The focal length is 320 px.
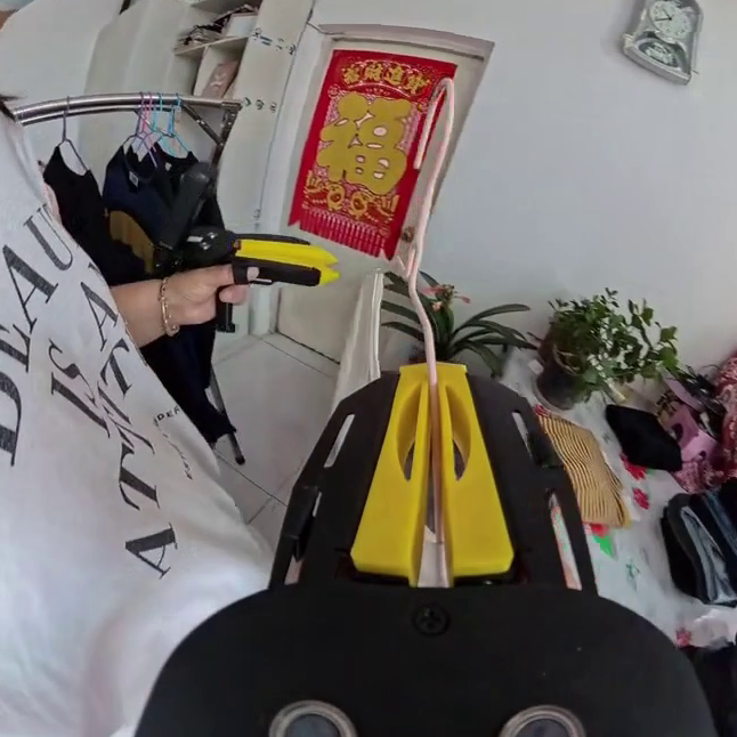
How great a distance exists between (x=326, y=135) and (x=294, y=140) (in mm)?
180

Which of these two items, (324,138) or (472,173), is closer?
(472,173)

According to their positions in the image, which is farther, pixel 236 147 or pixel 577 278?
pixel 236 147

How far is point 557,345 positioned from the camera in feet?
2.501

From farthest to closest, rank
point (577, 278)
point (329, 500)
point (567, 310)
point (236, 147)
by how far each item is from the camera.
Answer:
1. point (236, 147)
2. point (577, 278)
3. point (567, 310)
4. point (329, 500)

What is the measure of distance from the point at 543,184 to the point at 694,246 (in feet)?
1.882

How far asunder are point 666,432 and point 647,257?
0.599 metres

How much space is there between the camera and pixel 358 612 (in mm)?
46

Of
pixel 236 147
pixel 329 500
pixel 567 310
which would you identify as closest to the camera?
pixel 329 500

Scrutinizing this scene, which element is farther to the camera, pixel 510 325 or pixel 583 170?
pixel 510 325

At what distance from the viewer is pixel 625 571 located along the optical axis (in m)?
0.429

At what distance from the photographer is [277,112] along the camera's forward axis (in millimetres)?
1206

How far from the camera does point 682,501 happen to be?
18.85 inches

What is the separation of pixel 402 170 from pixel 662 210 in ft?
3.271

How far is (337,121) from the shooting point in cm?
121.5

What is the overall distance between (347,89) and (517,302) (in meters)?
1.202

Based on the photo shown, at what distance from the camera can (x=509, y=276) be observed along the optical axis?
3.387ft

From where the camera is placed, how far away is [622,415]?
2.676 feet

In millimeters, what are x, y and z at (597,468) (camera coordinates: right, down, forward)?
(511, 229, 585)

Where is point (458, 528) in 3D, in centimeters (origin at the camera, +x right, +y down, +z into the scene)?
(1.8, 3.4, 6.2)

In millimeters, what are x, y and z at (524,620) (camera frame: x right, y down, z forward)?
(24, 42, 39)

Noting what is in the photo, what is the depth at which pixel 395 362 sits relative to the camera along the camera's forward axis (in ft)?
4.479

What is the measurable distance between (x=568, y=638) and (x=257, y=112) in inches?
67.44
